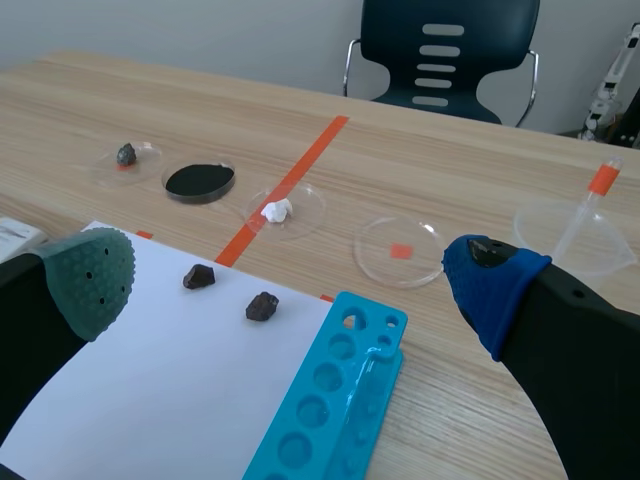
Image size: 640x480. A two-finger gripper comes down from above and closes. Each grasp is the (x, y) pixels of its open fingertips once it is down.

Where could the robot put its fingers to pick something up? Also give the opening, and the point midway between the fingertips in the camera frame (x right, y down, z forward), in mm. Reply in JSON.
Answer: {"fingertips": [[229, 310], [296, 313]], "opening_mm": 60, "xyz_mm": [-56, 65, 346]}

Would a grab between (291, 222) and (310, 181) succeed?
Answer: No

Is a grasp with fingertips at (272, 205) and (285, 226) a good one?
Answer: Yes

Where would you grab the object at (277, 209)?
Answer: [[267, 237], [288, 192]]

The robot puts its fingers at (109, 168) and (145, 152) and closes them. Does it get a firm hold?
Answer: Yes

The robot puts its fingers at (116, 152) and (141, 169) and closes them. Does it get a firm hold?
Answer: Yes

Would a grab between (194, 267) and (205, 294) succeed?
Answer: Yes

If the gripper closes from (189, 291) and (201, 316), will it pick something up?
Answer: No

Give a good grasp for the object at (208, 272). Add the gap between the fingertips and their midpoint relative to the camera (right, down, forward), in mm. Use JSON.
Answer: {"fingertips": [[161, 291], [236, 267]], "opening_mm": 72, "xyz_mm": [-121, 39, 373]}

